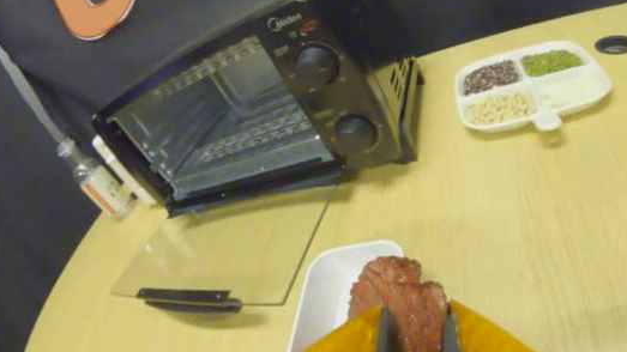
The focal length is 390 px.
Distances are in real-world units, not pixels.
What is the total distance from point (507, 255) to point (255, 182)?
282mm

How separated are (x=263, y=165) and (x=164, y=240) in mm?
209

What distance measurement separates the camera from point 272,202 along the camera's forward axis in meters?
0.444

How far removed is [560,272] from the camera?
0.202m

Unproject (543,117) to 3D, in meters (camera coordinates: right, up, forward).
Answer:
(0.204, 0.060, 0.298)

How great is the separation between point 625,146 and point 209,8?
73.1cm

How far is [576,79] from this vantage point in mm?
311

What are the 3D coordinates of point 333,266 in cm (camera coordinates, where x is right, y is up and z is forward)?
(1.2, -7.0, 25.7)

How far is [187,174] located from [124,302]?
0.223 metres

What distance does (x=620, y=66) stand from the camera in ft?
1.026

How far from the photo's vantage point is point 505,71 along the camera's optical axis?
15.64 inches

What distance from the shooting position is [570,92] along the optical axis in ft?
1.000

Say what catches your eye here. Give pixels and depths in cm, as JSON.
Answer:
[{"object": "white divided tray", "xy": [568, 91], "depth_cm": 30.7}, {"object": "white rectangular plate", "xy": [330, 284], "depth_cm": 25.5}, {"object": "black toaster oven", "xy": [264, 91], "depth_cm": 61.3}]

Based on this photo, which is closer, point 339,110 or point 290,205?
point 339,110

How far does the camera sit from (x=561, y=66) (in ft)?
1.120

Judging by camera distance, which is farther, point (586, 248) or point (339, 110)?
point (339, 110)

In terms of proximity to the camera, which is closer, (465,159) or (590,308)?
(590,308)

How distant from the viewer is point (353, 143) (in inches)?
12.99
